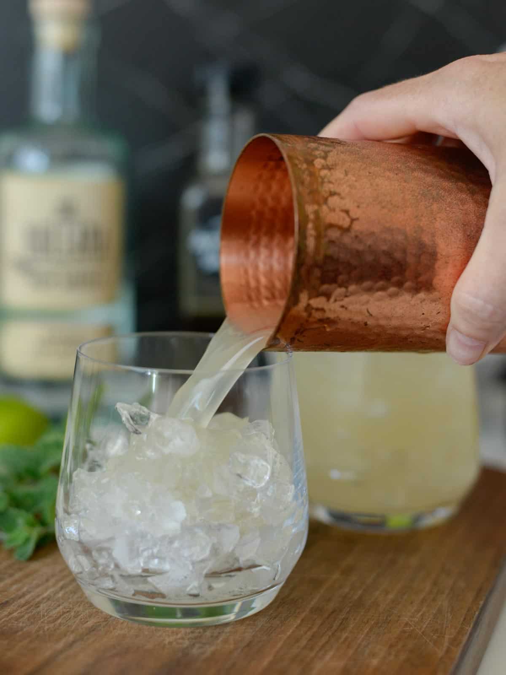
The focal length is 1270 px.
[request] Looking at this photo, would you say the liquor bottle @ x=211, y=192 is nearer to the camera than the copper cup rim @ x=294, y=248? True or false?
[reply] False
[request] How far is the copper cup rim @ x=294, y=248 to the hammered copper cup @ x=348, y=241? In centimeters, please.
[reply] 2.2 centimetres
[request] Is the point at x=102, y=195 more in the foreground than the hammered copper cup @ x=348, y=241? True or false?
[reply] False
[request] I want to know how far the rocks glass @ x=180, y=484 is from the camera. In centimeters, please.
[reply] 44.6 centimetres
